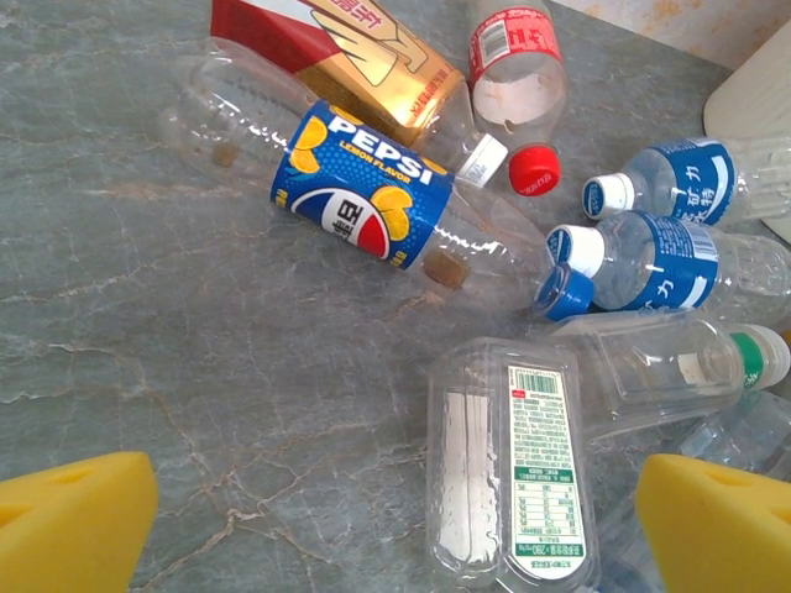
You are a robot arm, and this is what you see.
Is it true that the red cap at (534, 167) is anywhere but the right half of the image? -> No.
Hit the red cap at (534, 167) sideways toward the nearest side edge of the frame. Which way is that, left or right? -> Right.
